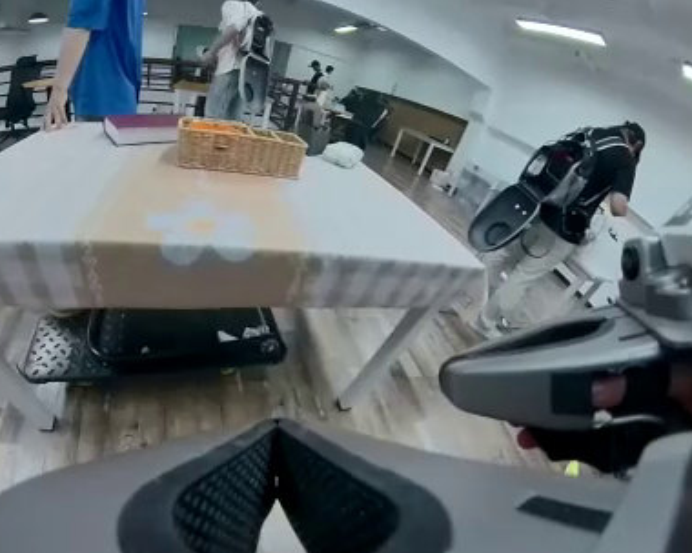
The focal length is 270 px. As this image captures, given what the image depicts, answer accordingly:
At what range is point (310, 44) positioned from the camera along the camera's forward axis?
512.7 centimetres

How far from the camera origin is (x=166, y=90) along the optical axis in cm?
302.8

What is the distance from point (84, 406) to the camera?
611mm

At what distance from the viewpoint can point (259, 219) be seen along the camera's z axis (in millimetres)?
452

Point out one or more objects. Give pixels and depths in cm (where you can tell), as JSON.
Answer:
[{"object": "blue shirt", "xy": [106, 15]}, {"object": "black rack", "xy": [152, 339], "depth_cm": 74.9}]

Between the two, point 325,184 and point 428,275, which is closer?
point 428,275

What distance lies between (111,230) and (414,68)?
720.9cm

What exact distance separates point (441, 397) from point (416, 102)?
6.418 m

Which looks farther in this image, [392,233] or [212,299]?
[392,233]

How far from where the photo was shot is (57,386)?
0.596 meters

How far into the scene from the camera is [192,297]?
384 millimetres

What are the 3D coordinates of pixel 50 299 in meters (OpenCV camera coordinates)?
(-0.442, 0.031, 0.266)

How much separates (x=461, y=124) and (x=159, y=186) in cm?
622.1

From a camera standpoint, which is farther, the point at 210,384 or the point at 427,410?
the point at 427,410

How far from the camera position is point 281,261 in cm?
41.0

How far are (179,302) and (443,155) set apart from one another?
20.615 ft

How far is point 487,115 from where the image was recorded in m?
4.778

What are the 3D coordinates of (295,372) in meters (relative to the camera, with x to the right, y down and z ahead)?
(-0.206, 0.415, 1.132)
